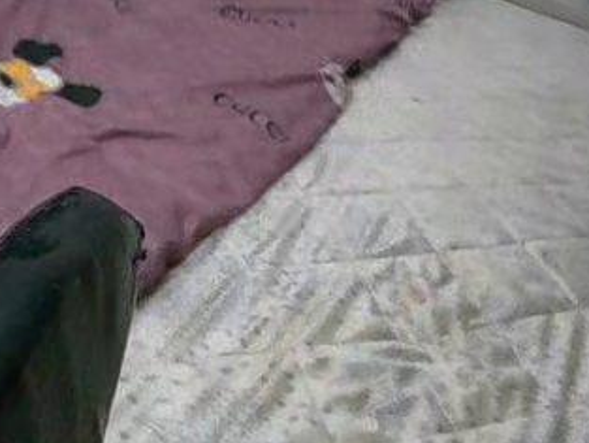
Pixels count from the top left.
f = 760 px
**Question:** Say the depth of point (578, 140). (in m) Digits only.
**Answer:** 0.975

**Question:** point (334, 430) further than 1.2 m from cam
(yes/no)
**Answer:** no

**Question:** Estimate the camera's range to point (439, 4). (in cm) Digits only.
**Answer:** 127.4

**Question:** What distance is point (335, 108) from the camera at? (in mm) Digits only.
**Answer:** 900

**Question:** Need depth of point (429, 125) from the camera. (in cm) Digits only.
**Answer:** 92.7

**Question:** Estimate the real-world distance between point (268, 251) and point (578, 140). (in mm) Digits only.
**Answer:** 503

